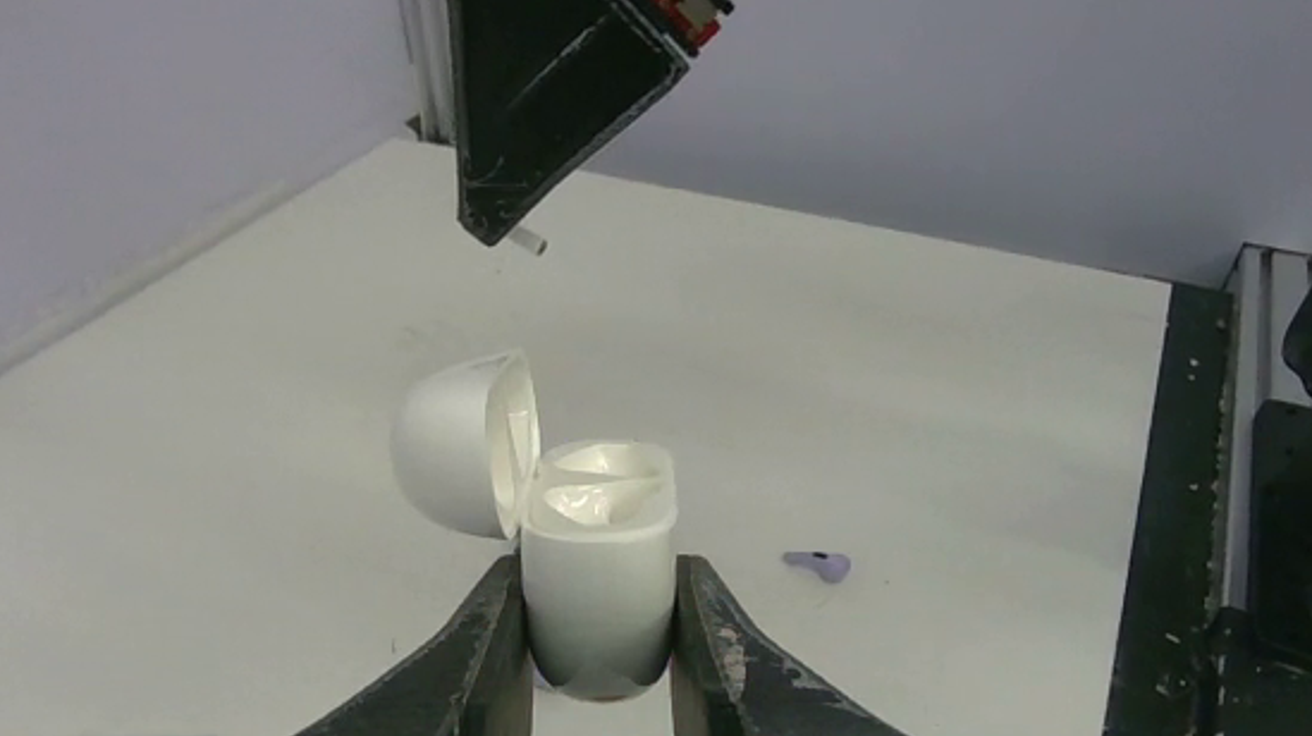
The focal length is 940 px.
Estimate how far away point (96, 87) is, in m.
0.65
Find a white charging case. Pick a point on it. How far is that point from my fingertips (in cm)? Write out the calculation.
Where the fingertips would meet: pixel (601, 575), depth: about 14.9 cm
White charging case: pixel (589, 510), depth: about 12.3 cm
Ahead = object depth - fingertip depth = 12.3 - 14.9 = -2.6 cm
Right of the fingertips: about -0.1 cm
Down from the fingertips: about -1.2 cm
Straight-line distance = sqrt(ahead^2 + right^2 + down^2) = sqrt((-2.6)^2 + (-0.1)^2 + (-1.2)^2) = 2.9 cm
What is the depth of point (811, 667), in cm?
42.8
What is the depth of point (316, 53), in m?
0.81
